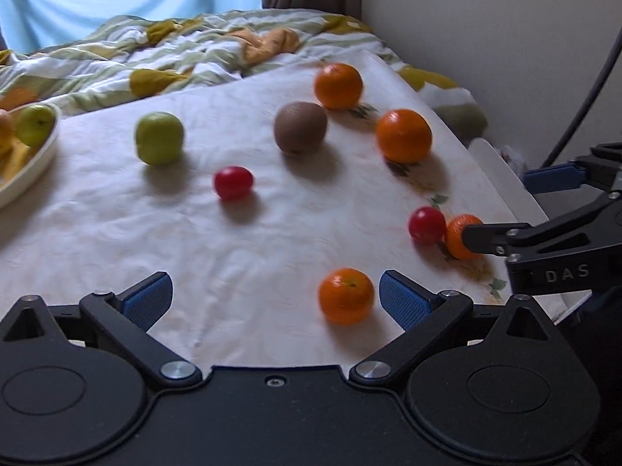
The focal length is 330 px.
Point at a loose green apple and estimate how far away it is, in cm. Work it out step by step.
Pixel: (159, 143)
Endpoints: (159, 111), (159, 166)
Span in pixels = 166 − 111 = 55 px
Actual span ≈ 5.1 cm
Depth = focal length × actual span / span in pixels = 330 × 5.1 / 55 = 30.6 cm
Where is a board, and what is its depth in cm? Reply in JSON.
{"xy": [230, 244], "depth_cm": 24.5}
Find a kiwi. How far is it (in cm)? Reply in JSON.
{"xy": [300, 127], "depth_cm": 29.1}
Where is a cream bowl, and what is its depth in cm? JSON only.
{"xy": [5, 186], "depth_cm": 24.3}
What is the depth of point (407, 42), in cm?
102.8
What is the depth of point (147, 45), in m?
1.001
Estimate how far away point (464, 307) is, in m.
0.081
